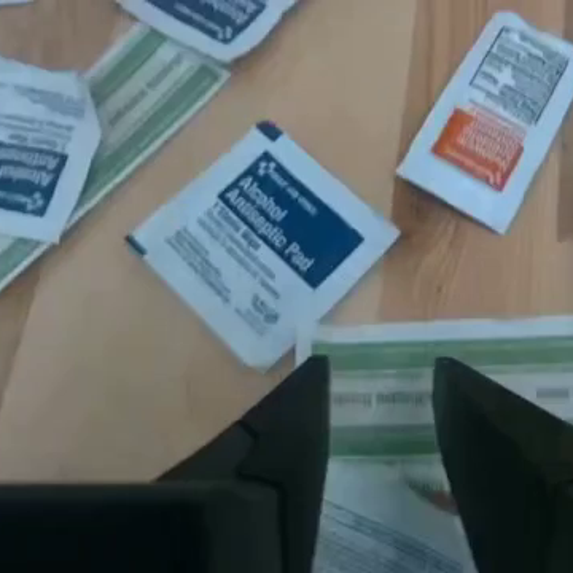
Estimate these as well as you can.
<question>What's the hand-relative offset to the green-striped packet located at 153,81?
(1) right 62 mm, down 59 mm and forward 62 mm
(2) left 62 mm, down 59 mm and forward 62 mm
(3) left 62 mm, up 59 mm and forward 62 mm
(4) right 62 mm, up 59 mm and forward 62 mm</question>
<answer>3</answer>
